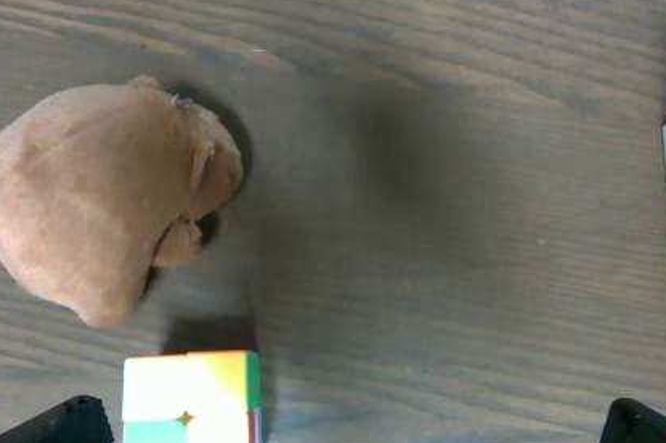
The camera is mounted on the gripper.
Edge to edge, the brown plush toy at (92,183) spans 98 mm.
